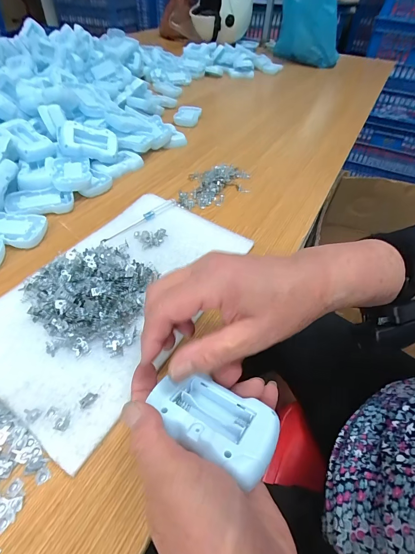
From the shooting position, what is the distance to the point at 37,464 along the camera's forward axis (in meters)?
0.218

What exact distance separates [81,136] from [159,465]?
49.1 cm

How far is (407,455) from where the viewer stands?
0.778 feet

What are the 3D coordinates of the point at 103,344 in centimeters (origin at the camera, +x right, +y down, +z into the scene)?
(-9.7, 6.2, 27.6)

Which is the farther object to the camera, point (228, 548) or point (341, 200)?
point (341, 200)

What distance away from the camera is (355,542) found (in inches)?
9.58

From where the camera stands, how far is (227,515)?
13.9cm

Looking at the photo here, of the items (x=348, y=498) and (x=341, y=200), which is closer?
(x=348, y=498)

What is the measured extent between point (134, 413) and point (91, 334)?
0.384 feet

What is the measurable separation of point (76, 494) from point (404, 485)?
24.2 cm

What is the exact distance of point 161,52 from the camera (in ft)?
2.896

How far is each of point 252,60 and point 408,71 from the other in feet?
3.762

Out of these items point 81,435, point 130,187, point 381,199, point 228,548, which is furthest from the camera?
point 381,199

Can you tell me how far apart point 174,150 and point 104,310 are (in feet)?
1.365

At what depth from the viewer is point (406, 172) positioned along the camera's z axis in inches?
75.19

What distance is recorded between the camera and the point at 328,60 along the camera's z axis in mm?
1045

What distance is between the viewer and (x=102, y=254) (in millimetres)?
349

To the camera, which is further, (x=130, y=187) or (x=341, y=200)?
(x=341, y=200)

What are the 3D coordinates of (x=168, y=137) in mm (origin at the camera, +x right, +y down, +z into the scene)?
(-77, -273, 583)

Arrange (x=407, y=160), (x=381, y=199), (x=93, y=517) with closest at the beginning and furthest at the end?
1. (x=93, y=517)
2. (x=381, y=199)
3. (x=407, y=160)

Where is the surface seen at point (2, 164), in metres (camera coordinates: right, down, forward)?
(-0.287, -0.157, 0.416)

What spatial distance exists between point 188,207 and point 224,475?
371mm

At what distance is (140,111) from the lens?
652 mm
